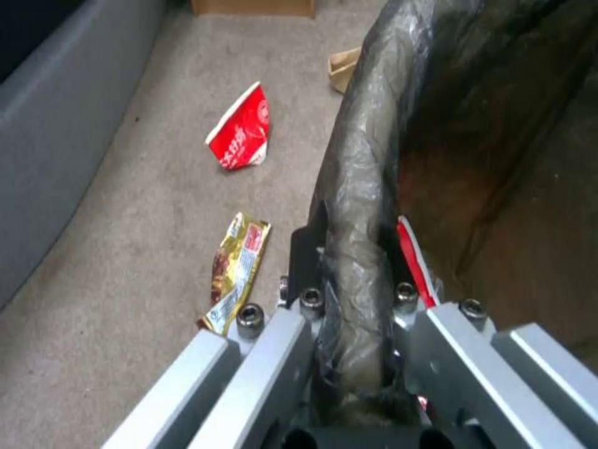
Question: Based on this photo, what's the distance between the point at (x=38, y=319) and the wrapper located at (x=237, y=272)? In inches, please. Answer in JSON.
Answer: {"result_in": 12.3}

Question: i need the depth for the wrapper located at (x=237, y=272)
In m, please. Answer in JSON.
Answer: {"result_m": 0.497}

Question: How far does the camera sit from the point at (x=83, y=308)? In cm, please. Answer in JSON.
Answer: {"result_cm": 48.0}

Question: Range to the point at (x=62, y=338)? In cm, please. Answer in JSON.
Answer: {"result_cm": 45.5}

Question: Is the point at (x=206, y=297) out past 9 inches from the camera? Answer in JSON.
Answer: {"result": true}

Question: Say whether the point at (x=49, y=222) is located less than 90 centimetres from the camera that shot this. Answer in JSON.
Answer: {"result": true}

